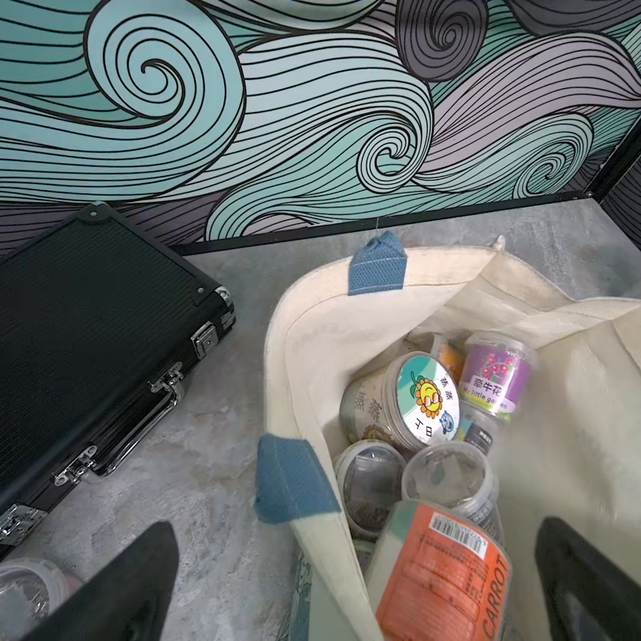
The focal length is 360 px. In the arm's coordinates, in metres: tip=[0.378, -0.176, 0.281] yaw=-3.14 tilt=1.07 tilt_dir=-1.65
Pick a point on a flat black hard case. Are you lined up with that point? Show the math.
Flat black hard case: pixel (15, 361)
Going straight down, the gripper lands at: (332, 550)
Offset right in the picture ≈ -0.265 m
Offset up in the picture ≈ 0.138 m
Picture right, in the arm's axes = (cos(yaw), sin(yaw)) = (cos(-3.14), sin(-3.14)) = (-1.000, -0.002)
Picture up, in the arm's axes = (-sin(yaw), cos(yaw)) = (0.002, -1.000)
Move = offset right · picture right + offset up · picture up = -0.265 · (-1.000, -0.002) + 0.138 · (0.002, -1.000) = (0.265, -0.137) m
Target = tip + move = (0.378, -0.176) + (0.265, -0.137) = (0.643, -0.313) m
Length of the move = √(0.265² + (-0.137)²) = 0.298 m
Lined up (within 0.02 m)? 0.298 ≥ 0.02, so no
